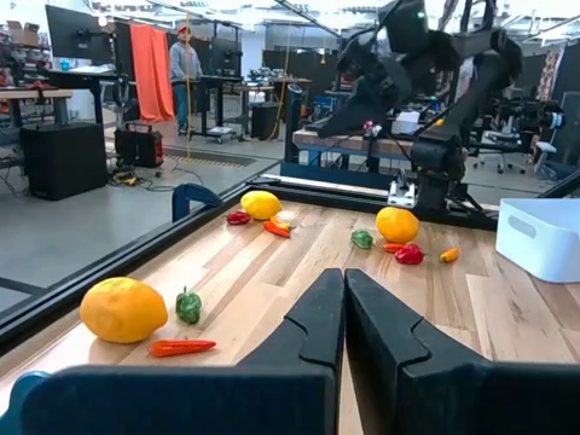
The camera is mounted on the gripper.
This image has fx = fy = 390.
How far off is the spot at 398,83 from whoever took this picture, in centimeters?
48.5
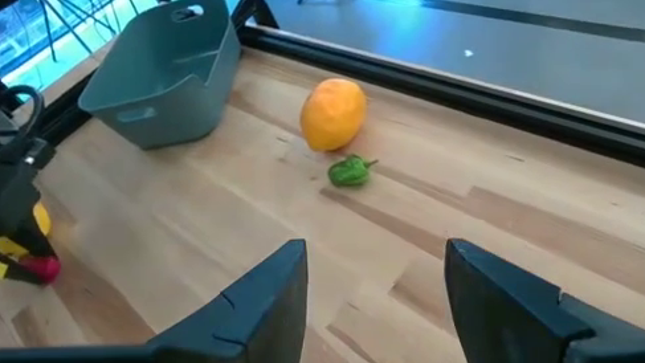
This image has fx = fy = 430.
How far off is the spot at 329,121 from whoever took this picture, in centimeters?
38.6
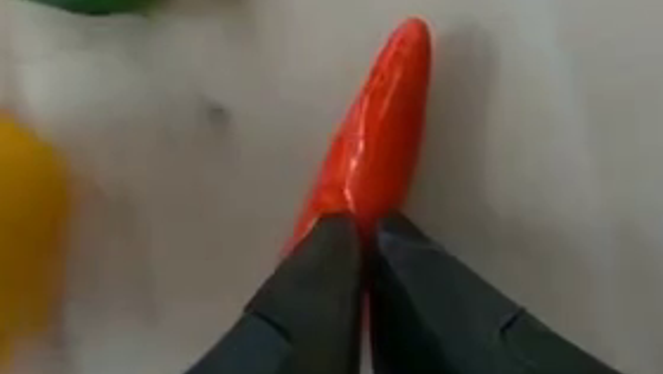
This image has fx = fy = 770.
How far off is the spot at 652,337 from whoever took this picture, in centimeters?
10.8
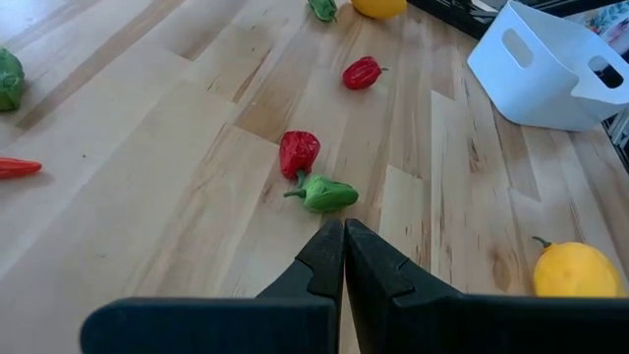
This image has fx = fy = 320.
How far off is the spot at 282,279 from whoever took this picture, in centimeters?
6.4
